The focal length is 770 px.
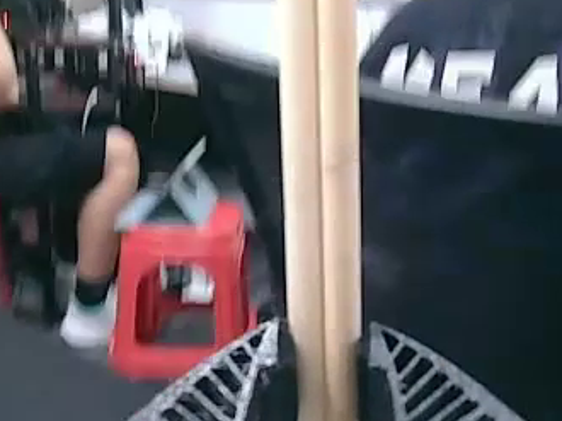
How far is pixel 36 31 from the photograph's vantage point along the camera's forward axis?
2082 millimetres

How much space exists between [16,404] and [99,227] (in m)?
1.32

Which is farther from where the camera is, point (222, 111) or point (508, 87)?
point (222, 111)

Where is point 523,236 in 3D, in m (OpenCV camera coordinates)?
(0.188, 0.020, 0.585)

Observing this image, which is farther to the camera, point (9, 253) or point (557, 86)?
point (9, 253)

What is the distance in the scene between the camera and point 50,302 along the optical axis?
194.0 cm

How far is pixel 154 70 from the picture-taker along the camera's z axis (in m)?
2.18

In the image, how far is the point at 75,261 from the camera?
1.88 meters

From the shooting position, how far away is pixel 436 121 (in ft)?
1.95

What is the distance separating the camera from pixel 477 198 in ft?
1.95

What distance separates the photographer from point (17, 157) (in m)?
1.74

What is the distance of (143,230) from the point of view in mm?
1669

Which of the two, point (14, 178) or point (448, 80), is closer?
point (448, 80)

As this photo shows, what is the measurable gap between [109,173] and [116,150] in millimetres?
54

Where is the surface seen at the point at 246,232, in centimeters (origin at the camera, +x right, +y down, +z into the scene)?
(-7.8, 5.0, 177.6)

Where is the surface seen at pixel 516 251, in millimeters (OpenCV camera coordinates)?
(185, 32, 592)

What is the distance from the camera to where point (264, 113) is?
2.520ft

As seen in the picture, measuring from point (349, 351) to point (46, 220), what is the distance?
1810 millimetres

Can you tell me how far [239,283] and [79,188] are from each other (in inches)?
16.87

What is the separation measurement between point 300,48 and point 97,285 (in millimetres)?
1802

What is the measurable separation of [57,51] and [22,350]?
5.506 feet

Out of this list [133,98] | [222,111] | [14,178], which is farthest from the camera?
[133,98]

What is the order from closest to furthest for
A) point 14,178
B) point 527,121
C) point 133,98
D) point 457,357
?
point 527,121 → point 457,357 → point 14,178 → point 133,98
